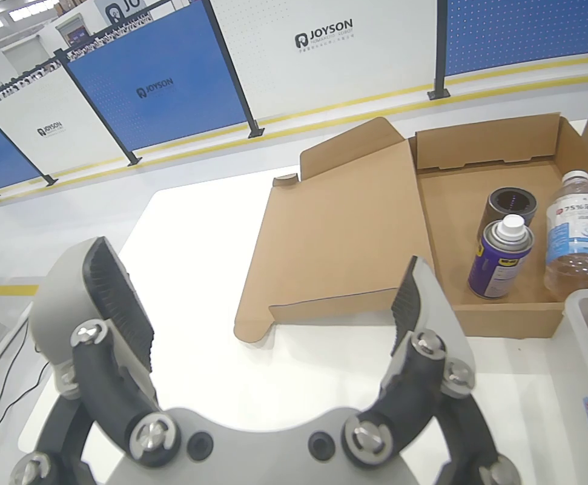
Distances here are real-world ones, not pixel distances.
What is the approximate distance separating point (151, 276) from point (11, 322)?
2184 millimetres

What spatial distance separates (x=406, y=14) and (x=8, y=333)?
3402 mm

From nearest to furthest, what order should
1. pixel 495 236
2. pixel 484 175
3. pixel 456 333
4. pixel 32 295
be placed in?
pixel 456 333
pixel 495 236
pixel 484 175
pixel 32 295

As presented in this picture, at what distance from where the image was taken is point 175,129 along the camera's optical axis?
2.788m

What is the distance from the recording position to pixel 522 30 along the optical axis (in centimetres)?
192.3

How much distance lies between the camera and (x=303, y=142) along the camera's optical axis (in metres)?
2.315

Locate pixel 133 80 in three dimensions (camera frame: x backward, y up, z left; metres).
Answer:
(-2.422, 1.473, 1.442)

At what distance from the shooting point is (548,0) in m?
1.761

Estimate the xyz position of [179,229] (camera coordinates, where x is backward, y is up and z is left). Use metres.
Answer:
(-0.607, 0.027, 0.247)

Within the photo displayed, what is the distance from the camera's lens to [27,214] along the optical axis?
3089mm

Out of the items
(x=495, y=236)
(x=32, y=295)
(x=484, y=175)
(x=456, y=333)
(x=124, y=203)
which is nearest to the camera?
(x=456, y=333)

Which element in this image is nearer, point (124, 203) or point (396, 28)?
point (396, 28)

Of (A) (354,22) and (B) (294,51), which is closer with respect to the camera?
(A) (354,22)

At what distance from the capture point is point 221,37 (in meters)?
2.114

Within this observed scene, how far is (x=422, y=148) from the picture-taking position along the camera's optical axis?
50.2cm

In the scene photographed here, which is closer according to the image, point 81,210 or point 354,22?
point 354,22

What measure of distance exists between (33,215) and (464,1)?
446.7 cm

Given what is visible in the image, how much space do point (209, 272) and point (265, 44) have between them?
7.383 ft

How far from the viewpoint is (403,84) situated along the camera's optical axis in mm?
2299

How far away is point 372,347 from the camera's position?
36.1cm

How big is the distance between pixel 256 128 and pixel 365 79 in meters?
0.988

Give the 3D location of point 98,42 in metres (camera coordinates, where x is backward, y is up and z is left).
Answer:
(-2.267, 1.756, 1.698)

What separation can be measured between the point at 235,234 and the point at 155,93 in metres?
2.646
